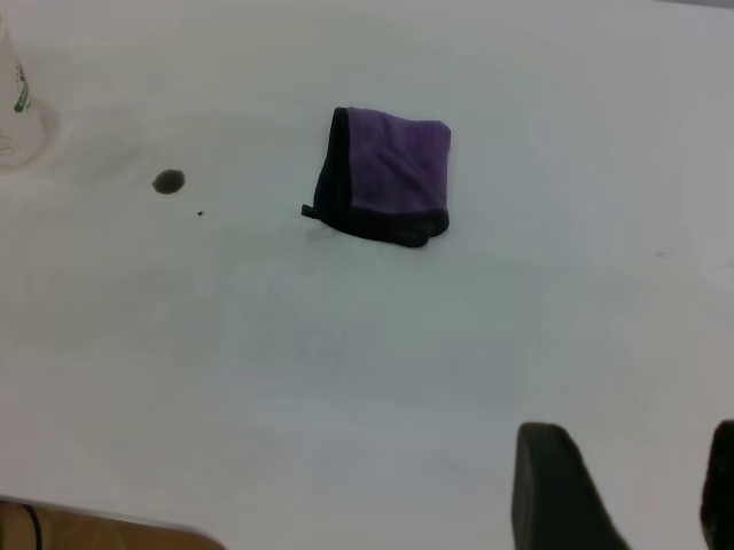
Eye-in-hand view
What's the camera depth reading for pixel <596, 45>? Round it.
27 in
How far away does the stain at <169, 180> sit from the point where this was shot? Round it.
24 in
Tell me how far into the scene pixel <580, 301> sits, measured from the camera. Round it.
21 in
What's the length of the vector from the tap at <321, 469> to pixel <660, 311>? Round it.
not found
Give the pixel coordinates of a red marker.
red marker not visible
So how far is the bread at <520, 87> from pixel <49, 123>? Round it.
no bread in this image
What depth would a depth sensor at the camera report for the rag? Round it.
23 in
